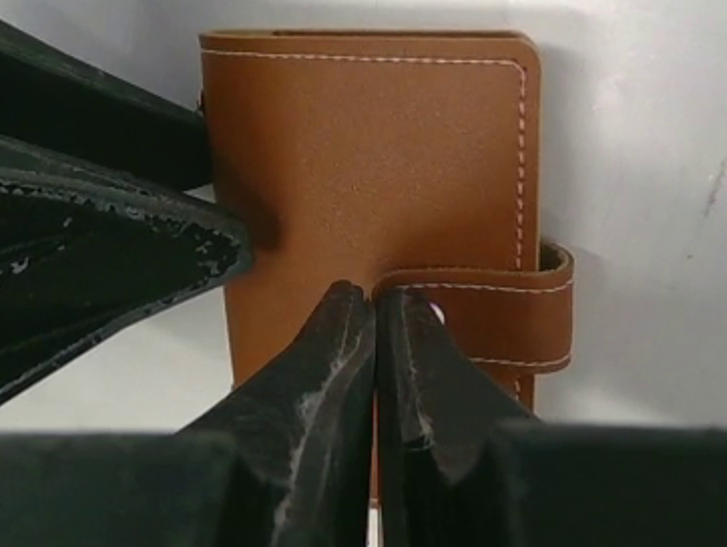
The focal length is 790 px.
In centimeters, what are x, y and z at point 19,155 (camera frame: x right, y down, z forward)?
(-5.8, -2.0, 13.4)

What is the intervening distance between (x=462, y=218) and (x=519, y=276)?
0.016 meters

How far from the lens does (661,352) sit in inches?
6.47

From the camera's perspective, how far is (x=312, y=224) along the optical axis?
0.553ft

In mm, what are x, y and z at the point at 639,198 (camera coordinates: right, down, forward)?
(55, -15, 153)

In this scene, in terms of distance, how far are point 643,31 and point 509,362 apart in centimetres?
6.9

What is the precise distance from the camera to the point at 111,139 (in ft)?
0.578

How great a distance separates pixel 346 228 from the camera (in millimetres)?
165

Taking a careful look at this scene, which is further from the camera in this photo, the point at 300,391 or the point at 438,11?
the point at 438,11

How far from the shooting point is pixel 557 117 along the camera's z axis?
0.154 m

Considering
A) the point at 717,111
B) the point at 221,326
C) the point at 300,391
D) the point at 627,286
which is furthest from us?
the point at 221,326

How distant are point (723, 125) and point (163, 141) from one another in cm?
12.0

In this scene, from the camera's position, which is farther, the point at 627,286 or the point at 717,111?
the point at 627,286

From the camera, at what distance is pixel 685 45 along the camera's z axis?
0.139 metres

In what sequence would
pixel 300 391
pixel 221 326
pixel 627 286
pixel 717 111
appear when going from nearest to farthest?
pixel 300 391 → pixel 717 111 → pixel 627 286 → pixel 221 326

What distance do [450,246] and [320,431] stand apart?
0.085 metres

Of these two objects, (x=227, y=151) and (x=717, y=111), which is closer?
(x=717, y=111)

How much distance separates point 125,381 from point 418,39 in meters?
0.144

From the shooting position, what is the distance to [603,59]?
146 mm

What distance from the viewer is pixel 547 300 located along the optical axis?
155mm

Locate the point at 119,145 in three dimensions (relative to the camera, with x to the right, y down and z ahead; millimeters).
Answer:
(-55, -29, 178)

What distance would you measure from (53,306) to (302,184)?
0.054 m

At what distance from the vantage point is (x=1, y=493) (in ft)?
0.107
